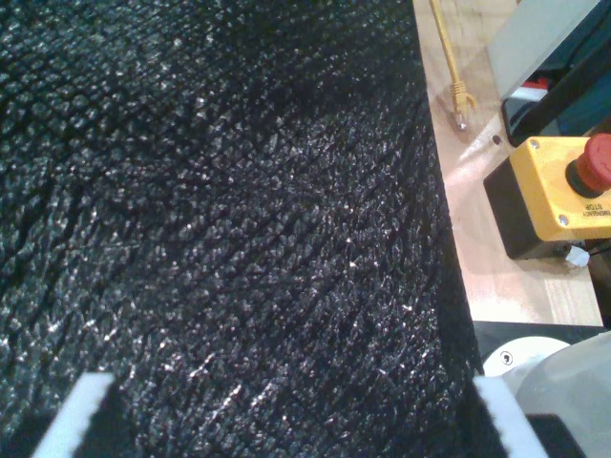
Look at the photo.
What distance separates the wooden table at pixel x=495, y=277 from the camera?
About 415 mm.
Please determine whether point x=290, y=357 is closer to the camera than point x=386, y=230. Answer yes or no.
Yes.
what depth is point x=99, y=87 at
About 295 mm.
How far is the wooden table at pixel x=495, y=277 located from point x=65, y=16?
About 317 mm.
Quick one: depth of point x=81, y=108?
About 286 mm.
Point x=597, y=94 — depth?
About 454 mm.
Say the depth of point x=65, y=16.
About 310 mm.
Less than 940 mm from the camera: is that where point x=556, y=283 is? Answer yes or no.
Yes.
